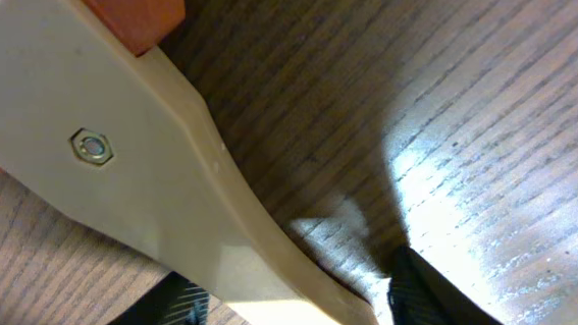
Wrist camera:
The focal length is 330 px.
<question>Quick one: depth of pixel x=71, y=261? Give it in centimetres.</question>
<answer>Pixel x=71, y=261 sits about 9.4 cm away.</answer>
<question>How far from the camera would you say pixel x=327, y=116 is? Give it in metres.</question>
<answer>Roughly 0.075 m.</answer>
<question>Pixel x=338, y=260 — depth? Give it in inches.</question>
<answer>Its depth is about 3.8 in.</answer>
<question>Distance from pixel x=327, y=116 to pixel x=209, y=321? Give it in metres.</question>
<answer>I'd say 0.054 m.</answer>
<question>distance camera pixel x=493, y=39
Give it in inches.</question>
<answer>Estimated at 2.7 in.</answer>
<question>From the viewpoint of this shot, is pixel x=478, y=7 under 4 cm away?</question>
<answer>No.</answer>
